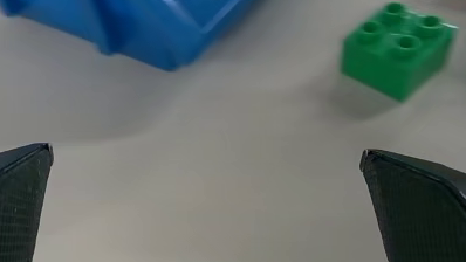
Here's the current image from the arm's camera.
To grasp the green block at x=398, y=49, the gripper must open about 3.8 cm.
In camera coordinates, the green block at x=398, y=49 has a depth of 18.2 cm.
